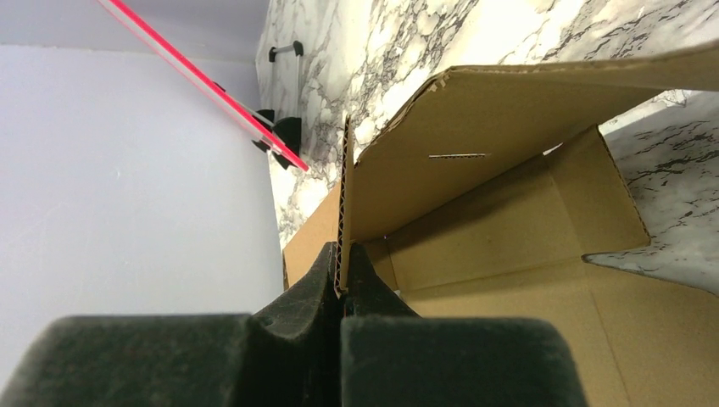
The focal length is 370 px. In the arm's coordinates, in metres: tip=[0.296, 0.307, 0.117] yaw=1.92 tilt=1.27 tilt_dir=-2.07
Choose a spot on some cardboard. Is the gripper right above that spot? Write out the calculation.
Cardboard: at (480, 215)
Where the gripper would land: (517, 235)
Offset right in the image: about -0.026 m
Offset up in the image: about 0.008 m
Image right, in the arm's axes = (cos(yaw), sin(yaw)) = (cos(1.92), sin(1.92)) = (-0.342, 0.940)
Image up, in the arm's axes = (-sin(yaw), cos(yaw)) = (-0.940, -0.342)
Move = offset right * image right + offset up * image up = -0.026 * (-0.342, 0.940) + 0.008 * (-0.940, -0.342) = (0.001, -0.027) m
Goal = tip + move = (0.296, 0.307) + (0.001, -0.027) = (0.297, 0.280) m
Length of the move = sqrt(0.001^2 + (-0.027)^2) = 0.027 m
Lined up (within 0.02 m)? 0.027 >= 0.02, so no
